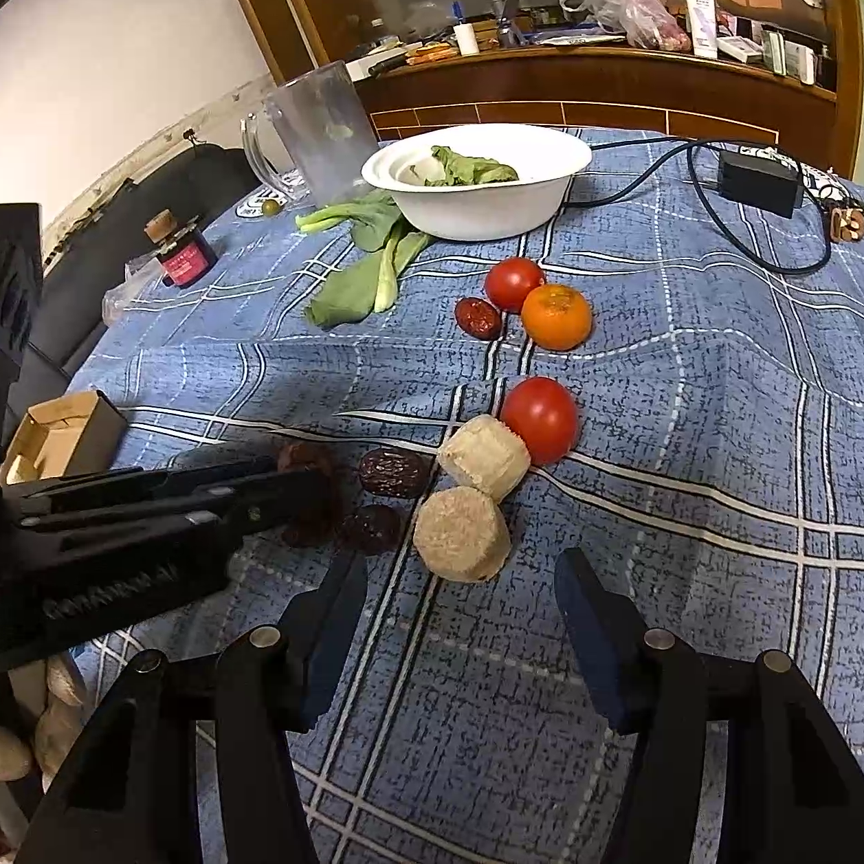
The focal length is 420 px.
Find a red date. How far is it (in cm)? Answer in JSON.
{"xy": [478, 316], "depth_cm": 19.8}
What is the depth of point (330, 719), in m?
0.12
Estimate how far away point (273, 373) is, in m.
0.23
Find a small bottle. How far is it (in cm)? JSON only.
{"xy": [183, 254], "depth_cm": 34.5}
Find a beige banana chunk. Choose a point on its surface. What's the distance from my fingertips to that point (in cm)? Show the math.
Where the fingertips would meet: pixel (461, 560), depth ≈ 12.9 cm
Beige banana chunk: pixel (482, 456), depth ≈ 14.0 cm
Ahead = object depth − fingertip depth = 14.0 − 12.9 = 1.1 cm
Right of the fingertips ≈ 0.7 cm
Down from the fingertips ≈ -3.3 cm
Straight-line distance = √(ahead² + right² + down²) = √(1.1² + 0.7² + (-3.3)²) = 3.5 cm
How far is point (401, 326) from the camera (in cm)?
22.8
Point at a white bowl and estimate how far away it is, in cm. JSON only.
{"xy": [546, 158], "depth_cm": 24.2}
